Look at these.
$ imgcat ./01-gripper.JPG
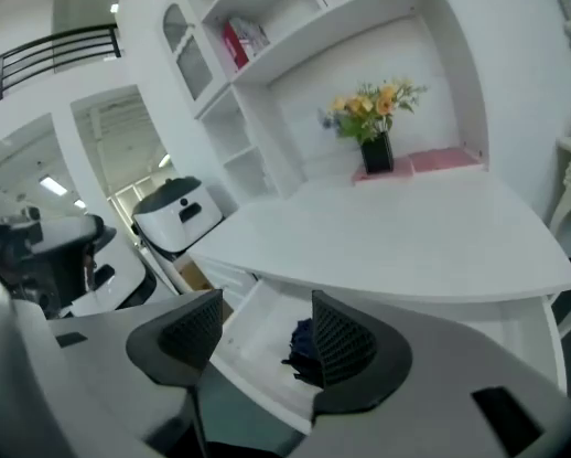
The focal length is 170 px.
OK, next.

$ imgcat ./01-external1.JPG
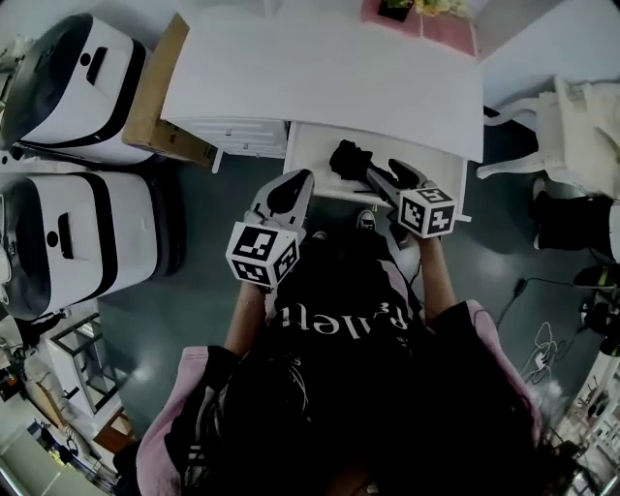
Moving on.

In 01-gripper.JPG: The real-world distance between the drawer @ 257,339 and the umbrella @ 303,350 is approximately 15.0 centimeters.
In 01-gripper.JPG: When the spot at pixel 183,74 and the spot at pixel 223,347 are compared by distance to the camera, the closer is the spot at pixel 223,347.
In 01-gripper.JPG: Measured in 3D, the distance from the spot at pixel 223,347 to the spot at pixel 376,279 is 32.2 centimeters.
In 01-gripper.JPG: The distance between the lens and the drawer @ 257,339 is 35.5 centimeters.
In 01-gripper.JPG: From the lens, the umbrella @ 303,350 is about 25.2 centimeters away.
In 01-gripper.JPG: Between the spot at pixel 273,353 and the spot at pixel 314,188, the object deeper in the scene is the spot at pixel 314,188.
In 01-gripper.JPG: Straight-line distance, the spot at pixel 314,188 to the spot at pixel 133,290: 113.0 centimeters.
